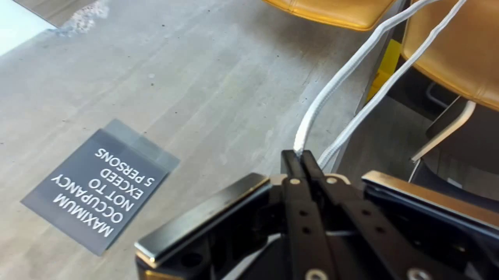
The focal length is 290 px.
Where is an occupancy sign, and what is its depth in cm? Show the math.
Position in the image: (103, 186)
Endpoints: (68, 156), (138, 212)
Apparent size = sqrt((138 - 68)^2 + (212 - 156)^2) = 90 px
Actual size ≈ 16.6 cm
Depth = focal length * actual size / apparent size = 290 * 16.6 / 90 = 53.5 cm
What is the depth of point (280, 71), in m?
0.767
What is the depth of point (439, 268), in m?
0.072
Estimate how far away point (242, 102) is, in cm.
68.3
